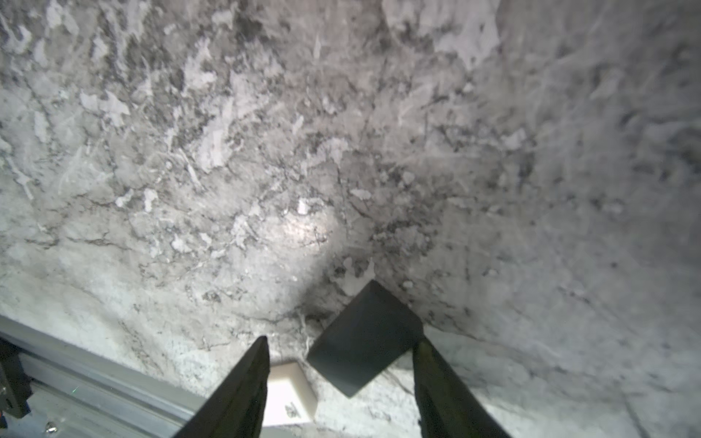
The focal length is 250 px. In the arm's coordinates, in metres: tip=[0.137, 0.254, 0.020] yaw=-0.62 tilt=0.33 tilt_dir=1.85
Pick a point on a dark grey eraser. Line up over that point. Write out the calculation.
Dark grey eraser: pixel (362, 337)
Where the gripper would land: (343, 352)
Gap right in the picture ≈ 0.008 m
Gap up in the picture ≈ 0.009 m
Picture right, in the arm's axes = (cos(yaw), sin(yaw)) = (cos(-0.62), sin(-0.62)) = (0.814, -0.581)
Picture up, in the arm's axes = (-sin(yaw), cos(yaw)) = (0.581, 0.814)
Move = gap right × picture right + gap up × picture up = 0.008 × (0.814, -0.581) + 0.009 × (0.581, 0.814) = (0.012, 0.003) m
New position = tip + move = (0.137, 0.254) + (0.012, 0.003) = (0.149, 0.257) m
Distance to move = √(0.012² + 0.003²) = 0.012 m
Lined up before the move (within 0.02 m)? 0.012 < 0.02, so yes
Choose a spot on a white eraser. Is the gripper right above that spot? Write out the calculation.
White eraser: pixel (291, 394)
Where the gripper would land: (343, 352)
Gap right in the picture ≈ -0.025 m
Gap up in the picture ≈ -0.030 m
Picture right, in the arm's axes = (cos(yaw), sin(yaw)) = (cos(-0.62), sin(-0.62)) = (0.814, -0.581)
Picture up, in the arm's axes = (-sin(yaw), cos(yaw)) = (0.581, 0.814)
Move = gap right × picture right + gap up × picture up = -0.025 × (0.814, -0.581) + (-0.030) × (0.581, 0.814) = (-0.038, -0.010) m
New position = tip + move = (0.137, 0.254) + (-0.038, -0.010) = (0.099, 0.244) m
Distance to move = √((-0.038)² + (-0.010)²) = 0.039 m
Lined up (within 0.02 m)? 0.039 ≥ 0.02, so no
